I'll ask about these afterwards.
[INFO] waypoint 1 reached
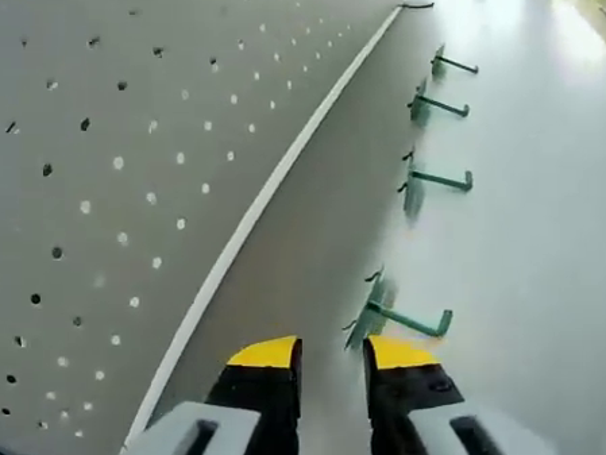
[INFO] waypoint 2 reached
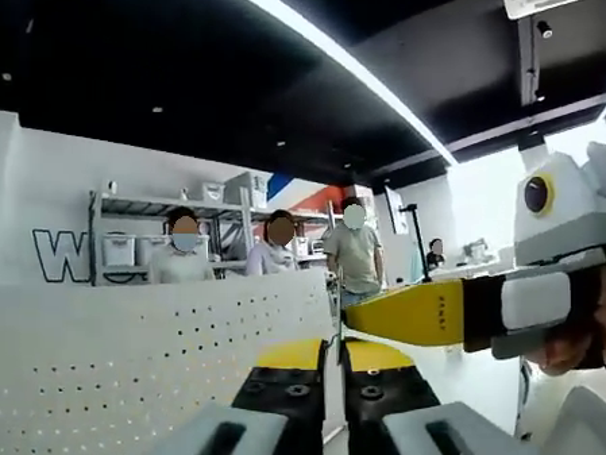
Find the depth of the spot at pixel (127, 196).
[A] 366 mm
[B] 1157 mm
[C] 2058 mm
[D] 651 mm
[C] 2058 mm

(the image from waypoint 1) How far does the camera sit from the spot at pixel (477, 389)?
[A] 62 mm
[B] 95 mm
[B] 95 mm

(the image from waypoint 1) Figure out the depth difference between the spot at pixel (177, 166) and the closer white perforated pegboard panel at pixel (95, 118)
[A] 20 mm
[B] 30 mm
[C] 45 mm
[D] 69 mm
[C] 45 mm

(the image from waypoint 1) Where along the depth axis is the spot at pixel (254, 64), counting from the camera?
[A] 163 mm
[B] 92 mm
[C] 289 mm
[A] 163 mm

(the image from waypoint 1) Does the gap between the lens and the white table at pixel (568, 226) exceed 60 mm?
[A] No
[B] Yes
[B] Yes

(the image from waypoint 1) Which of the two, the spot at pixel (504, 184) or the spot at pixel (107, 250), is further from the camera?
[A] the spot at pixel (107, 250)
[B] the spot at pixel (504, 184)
[B] the spot at pixel (504, 184)

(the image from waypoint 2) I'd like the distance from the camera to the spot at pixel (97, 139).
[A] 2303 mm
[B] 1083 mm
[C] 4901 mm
[A] 2303 mm

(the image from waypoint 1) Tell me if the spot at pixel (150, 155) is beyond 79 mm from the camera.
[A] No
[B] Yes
[B] Yes

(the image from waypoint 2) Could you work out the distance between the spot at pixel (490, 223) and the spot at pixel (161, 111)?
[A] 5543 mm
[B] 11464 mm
[A] 5543 mm

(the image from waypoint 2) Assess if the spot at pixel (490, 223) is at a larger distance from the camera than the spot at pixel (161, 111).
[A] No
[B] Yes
[B] Yes

